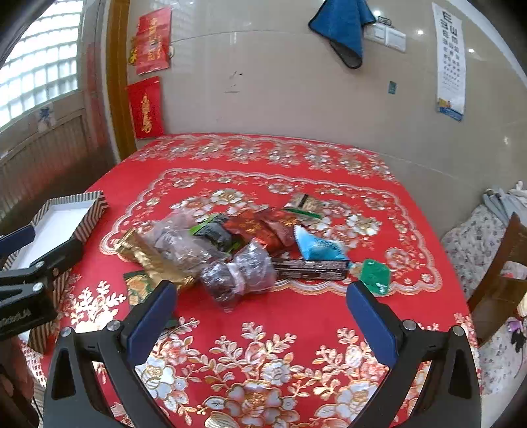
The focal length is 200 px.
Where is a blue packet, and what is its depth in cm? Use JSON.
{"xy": [313, 247], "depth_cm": 23.2}
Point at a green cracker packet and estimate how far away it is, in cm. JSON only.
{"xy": [375, 272], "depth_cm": 22.6}
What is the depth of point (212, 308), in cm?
20.5
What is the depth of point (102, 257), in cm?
23.9
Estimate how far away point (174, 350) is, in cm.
16.3
